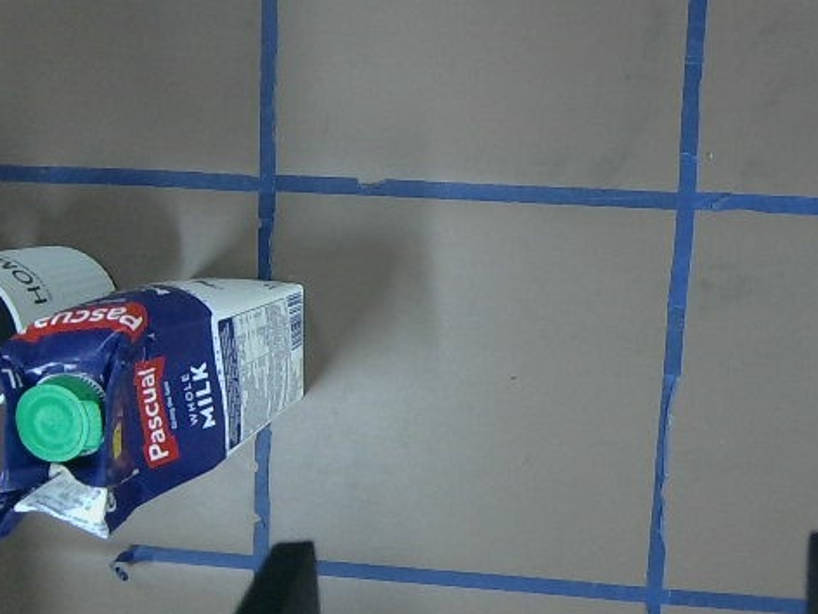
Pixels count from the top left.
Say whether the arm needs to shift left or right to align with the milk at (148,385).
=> For the milk at (148,385), it's left.
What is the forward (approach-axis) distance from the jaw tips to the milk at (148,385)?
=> 0.170 metres or so.
